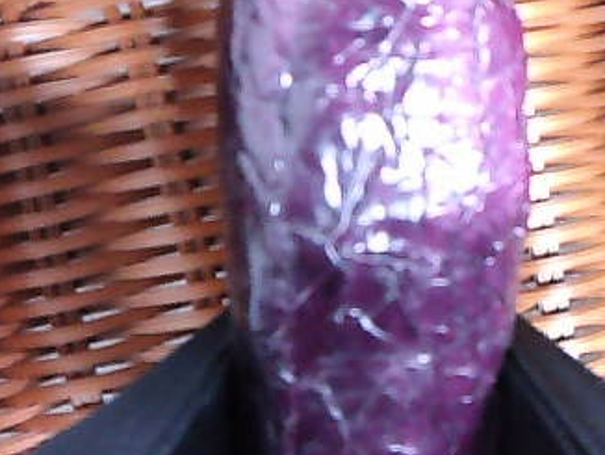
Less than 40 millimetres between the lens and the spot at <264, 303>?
nope

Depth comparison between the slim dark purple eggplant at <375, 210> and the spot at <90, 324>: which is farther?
the spot at <90, 324>

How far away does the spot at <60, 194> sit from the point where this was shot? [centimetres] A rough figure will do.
16 centimetres

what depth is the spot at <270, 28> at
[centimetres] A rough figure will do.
8 centimetres

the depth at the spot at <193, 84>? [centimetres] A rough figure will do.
16 centimetres

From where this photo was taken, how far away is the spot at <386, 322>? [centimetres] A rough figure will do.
9 centimetres

